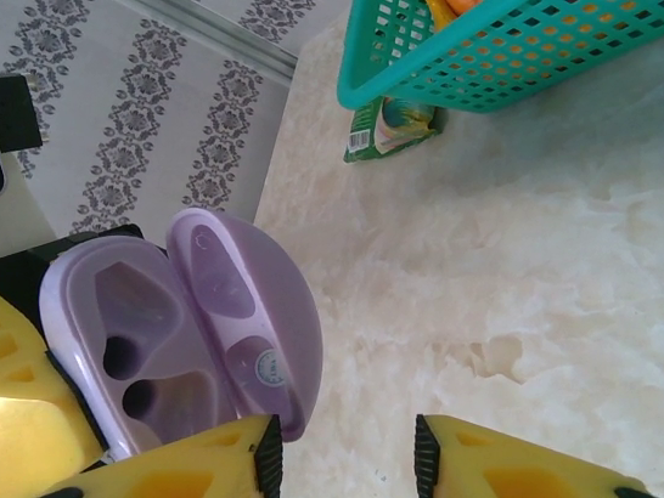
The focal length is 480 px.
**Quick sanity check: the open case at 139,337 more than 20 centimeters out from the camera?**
No

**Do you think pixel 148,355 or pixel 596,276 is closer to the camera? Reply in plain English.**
It's pixel 148,355.

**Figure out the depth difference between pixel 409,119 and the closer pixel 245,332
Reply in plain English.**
About 30.9 centimeters.

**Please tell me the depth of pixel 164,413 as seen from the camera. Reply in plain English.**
The camera is 9.2 centimeters from pixel 164,413.

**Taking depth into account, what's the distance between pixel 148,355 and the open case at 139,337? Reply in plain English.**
They're about 0.4 centimeters apart.

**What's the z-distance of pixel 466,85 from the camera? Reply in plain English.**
Depth: 30.0 centimeters.

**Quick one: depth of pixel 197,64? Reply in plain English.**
It's roughly 77.5 centimeters from the lens.

